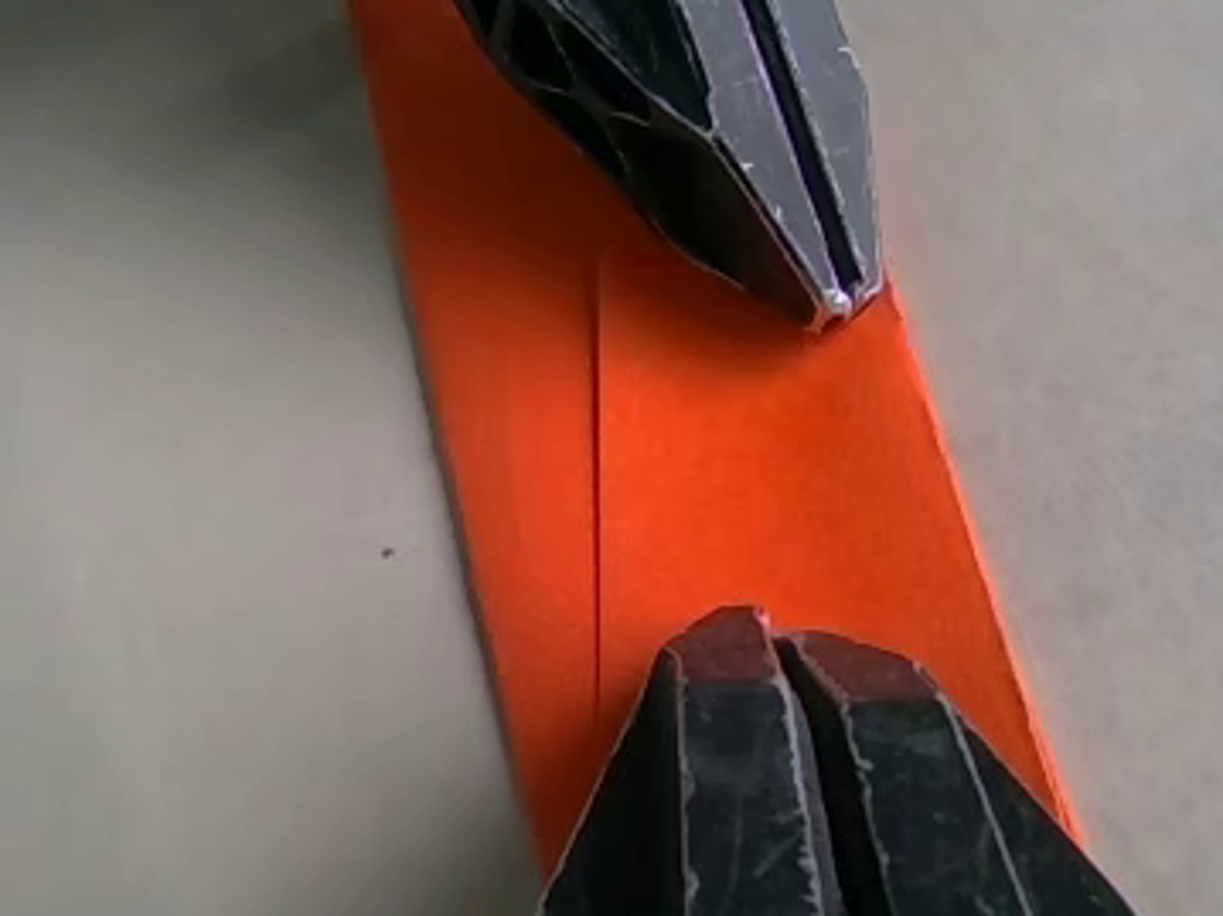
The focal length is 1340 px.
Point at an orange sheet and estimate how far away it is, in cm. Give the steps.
Pixel: (669, 458)
Opposite edges: (444, 454), (909, 347)
Apparent span = sqrt((909 - 444)**2 + (454 - 347)**2) = 477 px
Actual span ~ 4.4 cm
Distance = focal length * actual span / apparent span = 1340 * 4.4 / 477 = 12.4 cm
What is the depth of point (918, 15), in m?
0.14
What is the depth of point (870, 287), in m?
0.12
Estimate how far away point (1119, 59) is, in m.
0.13
